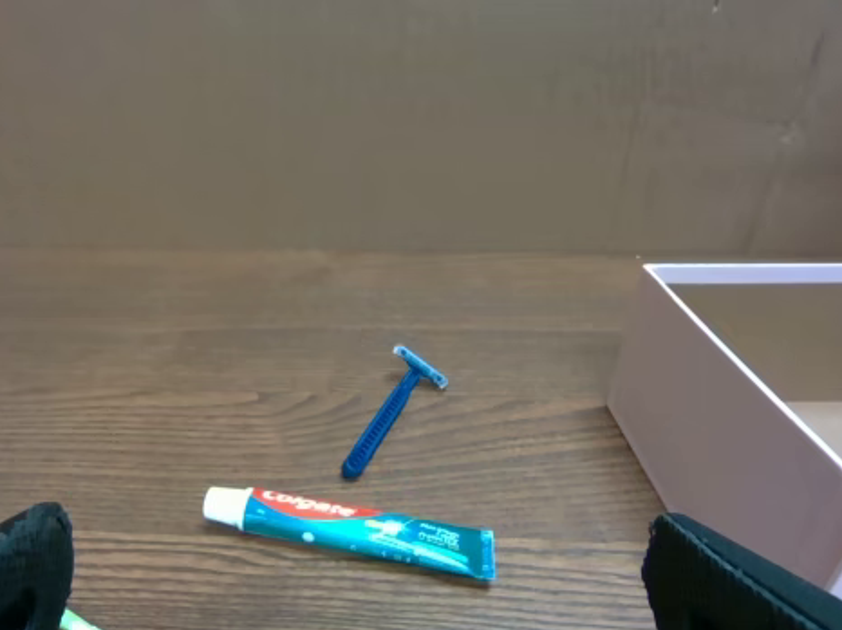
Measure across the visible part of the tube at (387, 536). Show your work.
Actual span ≈ 14.3 cm
Opposite edges: (205, 504), (493, 556)
Span in pixels = √((493 − 205)² + (556 − 504)²) = 293 px
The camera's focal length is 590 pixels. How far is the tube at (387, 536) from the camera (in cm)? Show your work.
Distance = focal length × actual span / span in pixels = 590 × 14.3 / 293 = 28.8 cm
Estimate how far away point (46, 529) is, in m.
0.087
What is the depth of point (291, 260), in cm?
59.5
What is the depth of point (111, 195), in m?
0.595
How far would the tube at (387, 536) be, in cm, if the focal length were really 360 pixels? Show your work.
Distance = focal length × actual span / span in pixels = 360 × 14.3 / 293 = 17.6 cm
